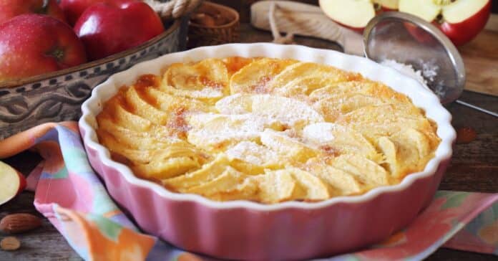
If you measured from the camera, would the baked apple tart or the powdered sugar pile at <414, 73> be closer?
the baked apple tart

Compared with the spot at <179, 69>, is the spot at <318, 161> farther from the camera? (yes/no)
no

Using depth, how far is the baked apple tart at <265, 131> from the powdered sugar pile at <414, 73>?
roughly 20.7 cm

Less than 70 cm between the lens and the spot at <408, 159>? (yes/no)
yes

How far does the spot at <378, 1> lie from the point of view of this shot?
roughly 83.2 cm

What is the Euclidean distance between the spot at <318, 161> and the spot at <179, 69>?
roughly 15.8 cm

